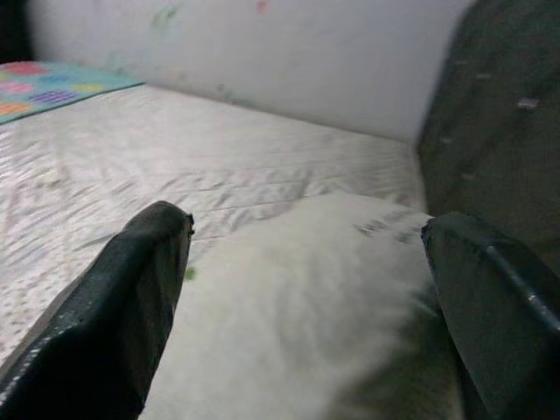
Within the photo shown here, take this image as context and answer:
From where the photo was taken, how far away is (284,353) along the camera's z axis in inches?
13.65

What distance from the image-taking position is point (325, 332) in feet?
1.209

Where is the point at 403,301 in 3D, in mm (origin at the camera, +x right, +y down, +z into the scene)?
(152, 119, 441)

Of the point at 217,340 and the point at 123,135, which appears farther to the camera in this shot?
the point at 123,135

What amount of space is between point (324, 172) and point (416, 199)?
272mm

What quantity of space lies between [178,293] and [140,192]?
807mm

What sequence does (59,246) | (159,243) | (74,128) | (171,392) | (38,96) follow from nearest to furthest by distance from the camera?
(159,243) < (171,392) < (59,246) < (74,128) < (38,96)

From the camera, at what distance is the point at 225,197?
0.880 metres

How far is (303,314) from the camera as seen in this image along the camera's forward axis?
382 mm

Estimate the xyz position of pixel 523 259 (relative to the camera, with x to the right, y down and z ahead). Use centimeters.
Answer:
(4.8, 1.1, 7.0)

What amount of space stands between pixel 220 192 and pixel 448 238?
831 mm

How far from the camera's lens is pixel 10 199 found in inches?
29.54

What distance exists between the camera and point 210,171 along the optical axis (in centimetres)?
98.5

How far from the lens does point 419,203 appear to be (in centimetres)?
97.8

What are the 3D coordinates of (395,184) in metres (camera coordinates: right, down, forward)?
(0.341, -0.064, 1.069)

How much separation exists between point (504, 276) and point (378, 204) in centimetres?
58.8

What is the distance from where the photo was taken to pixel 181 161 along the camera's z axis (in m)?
1.007

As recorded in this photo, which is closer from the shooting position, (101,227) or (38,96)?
(101,227)

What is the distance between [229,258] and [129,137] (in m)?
0.805

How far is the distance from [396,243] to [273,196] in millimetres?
452

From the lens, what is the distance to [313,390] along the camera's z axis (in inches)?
12.59

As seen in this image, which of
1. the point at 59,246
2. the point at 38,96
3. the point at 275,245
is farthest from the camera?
the point at 38,96

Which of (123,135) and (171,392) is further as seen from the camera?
(123,135)
